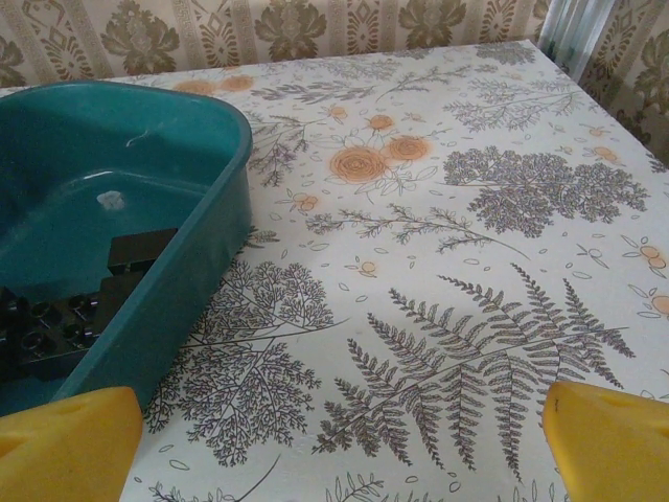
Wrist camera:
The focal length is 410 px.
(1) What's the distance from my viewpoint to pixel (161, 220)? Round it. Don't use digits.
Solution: Ten inches.
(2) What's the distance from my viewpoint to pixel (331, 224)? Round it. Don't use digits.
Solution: Ten inches.
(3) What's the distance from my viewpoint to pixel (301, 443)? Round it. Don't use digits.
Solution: Seven inches.
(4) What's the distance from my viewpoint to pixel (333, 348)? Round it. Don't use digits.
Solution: Eight inches.
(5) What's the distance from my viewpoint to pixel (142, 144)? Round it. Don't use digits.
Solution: Ten inches.
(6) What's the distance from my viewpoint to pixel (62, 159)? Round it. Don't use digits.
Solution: Ten inches.
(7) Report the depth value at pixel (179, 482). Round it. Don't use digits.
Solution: Six inches.
